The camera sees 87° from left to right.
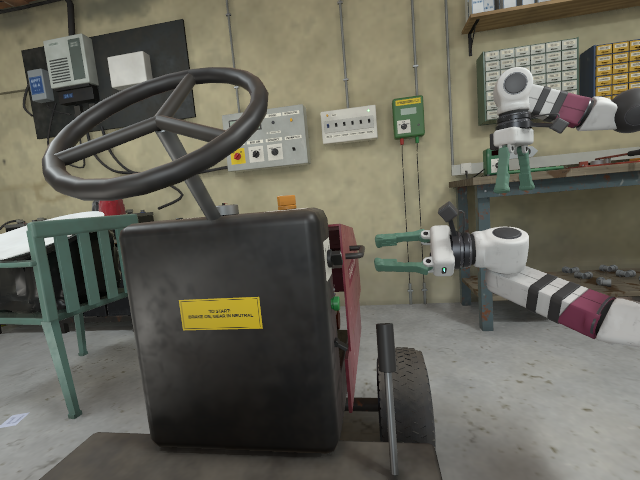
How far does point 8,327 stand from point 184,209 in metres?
1.79

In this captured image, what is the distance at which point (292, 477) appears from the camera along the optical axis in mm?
600

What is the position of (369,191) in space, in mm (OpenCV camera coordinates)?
(356, -349, 2428)

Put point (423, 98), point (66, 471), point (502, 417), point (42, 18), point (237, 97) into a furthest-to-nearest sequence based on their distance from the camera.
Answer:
point (42, 18) → point (237, 97) → point (423, 98) → point (502, 417) → point (66, 471)

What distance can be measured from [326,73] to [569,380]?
7.310ft

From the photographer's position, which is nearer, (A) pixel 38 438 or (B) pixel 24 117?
(A) pixel 38 438

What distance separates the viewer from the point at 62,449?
1.23 m

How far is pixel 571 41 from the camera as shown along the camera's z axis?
1986 mm

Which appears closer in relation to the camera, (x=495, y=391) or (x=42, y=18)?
(x=495, y=391)

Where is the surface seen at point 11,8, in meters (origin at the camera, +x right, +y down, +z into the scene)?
(-2.436, -1.828, 2.666)

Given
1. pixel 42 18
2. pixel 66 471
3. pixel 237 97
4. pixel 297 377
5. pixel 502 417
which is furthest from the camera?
pixel 42 18

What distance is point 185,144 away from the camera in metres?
2.61

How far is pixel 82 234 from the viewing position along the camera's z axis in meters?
1.52

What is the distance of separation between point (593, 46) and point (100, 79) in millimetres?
3378

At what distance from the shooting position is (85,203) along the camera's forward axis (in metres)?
2.82

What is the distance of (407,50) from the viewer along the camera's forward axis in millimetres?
2268

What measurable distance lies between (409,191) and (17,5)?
3401 millimetres

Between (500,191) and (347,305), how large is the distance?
1.324 feet

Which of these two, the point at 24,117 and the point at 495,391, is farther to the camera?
the point at 24,117

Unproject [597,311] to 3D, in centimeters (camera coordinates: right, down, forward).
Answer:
(38.6, 9.9, 47.0)

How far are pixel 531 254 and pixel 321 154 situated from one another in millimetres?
1611

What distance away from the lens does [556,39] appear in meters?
2.12

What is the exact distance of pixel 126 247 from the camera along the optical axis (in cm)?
64.4
